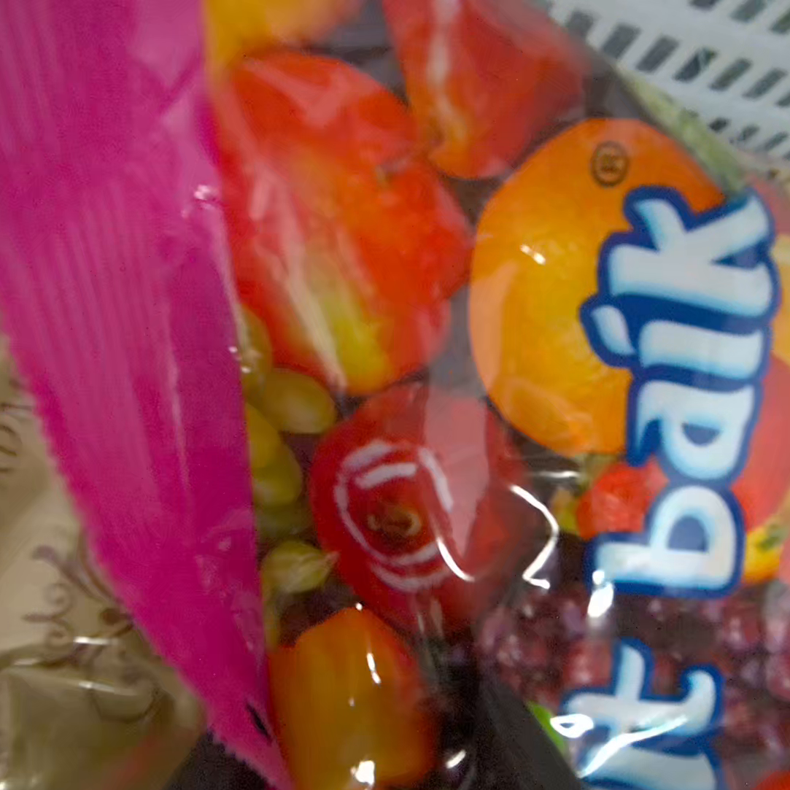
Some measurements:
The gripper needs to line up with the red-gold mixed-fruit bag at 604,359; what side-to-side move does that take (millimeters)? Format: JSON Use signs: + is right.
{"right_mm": 35}
